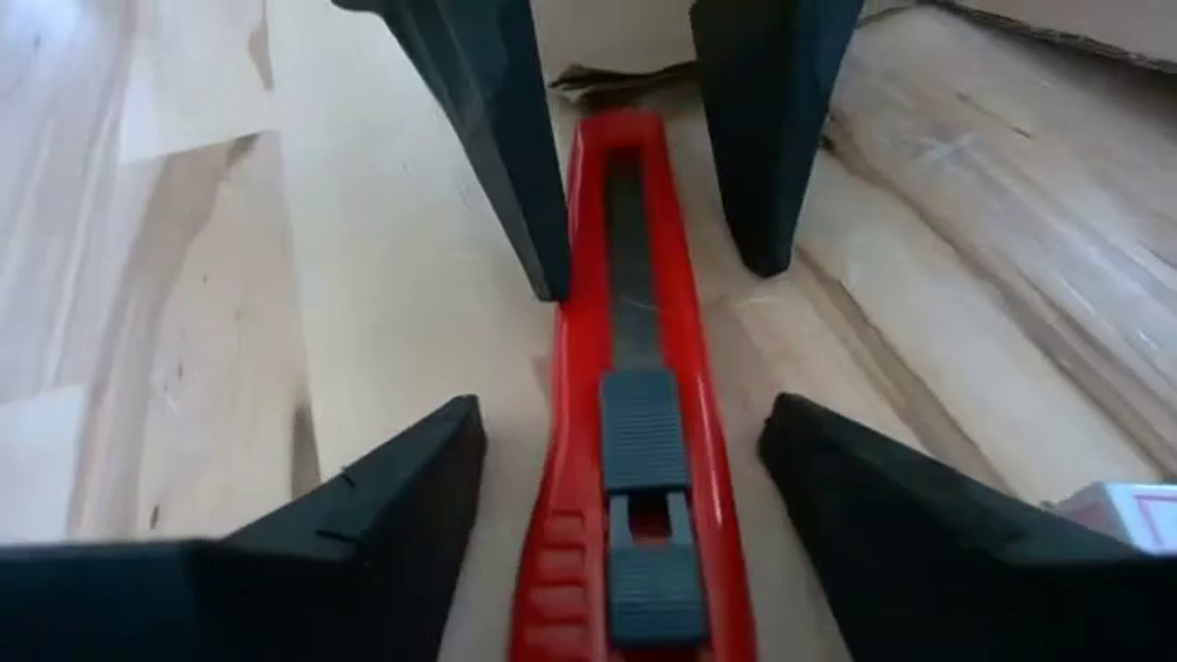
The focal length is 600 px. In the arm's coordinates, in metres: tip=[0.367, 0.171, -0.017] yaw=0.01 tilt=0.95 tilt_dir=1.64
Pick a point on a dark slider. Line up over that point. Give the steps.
Dark slider: at (642, 458)
Going straight down, the gripper lands at: (647, 433)
Gap right in the picture: about -0.001 m
Gap up in the picture: about -0.011 m
Picture right, in the arm's axes = (cos(yaw), sin(yaw)) = (cos(0.01), sin(0.01)) = (1.000, 0.010)
Picture up, in the arm's axes = (-sin(yaw), cos(yaw)) = (-0.010, 1.000)
Move = gap right * picture right + gap up * picture up = -0.001 * (1.000, 0.010) + (-0.011) * (-0.010, 1.000) = (-0.001, -0.011) m
Target = tip + move = (0.367, 0.171) + (-0.001, -0.011) = (0.366, 0.160) m
Length of the move = sqrt((-0.001)^2 + (-0.011)^2) = 0.011 m
Lined up before moving (within 0.02 m)? 0.011 < 0.02, so yes
